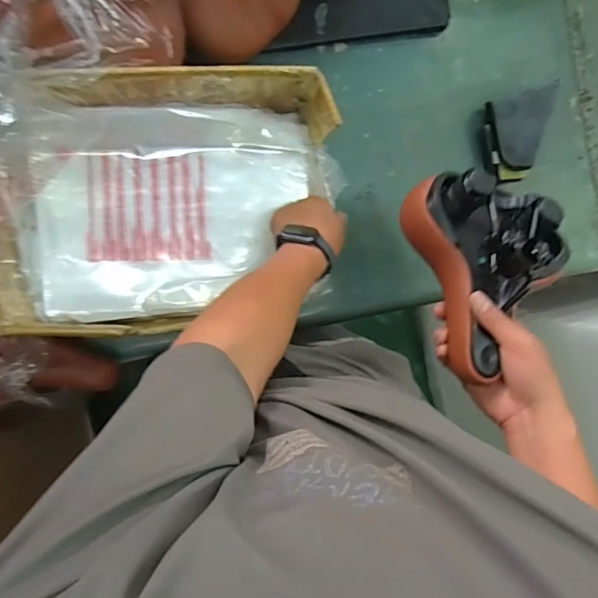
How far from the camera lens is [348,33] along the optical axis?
2.593 ft

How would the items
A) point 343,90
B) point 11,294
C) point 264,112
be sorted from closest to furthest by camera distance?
point 11,294 < point 264,112 < point 343,90

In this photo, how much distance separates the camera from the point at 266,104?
2.179 ft

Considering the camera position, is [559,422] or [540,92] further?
[540,92]

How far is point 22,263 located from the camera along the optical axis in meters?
0.626

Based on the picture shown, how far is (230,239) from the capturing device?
72.3 centimetres

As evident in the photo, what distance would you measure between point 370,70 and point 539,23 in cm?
30.9

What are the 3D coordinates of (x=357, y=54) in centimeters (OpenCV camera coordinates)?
(9.5, -40.5, 80.0)

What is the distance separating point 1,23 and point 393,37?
0.595 metres

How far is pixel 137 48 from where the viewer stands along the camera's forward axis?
53.6 cm

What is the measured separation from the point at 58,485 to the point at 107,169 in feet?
1.798

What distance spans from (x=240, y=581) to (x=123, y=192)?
61.8 cm

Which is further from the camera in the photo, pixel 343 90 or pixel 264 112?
pixel 343 90

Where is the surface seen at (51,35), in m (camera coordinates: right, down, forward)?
(-0.304, -0.323, 0.567)

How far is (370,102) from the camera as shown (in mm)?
805

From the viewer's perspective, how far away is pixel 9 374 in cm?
59.3

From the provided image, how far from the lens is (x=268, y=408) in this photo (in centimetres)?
39.9

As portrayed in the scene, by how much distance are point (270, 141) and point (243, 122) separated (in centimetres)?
4.5

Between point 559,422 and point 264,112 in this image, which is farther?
point 264,112

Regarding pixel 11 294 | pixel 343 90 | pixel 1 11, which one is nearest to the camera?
pixel 1 11

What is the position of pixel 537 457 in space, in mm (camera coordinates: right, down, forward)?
(222, 148, 475)

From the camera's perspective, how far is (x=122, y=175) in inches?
27.00

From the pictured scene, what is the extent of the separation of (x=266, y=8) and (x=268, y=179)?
0.239 metres
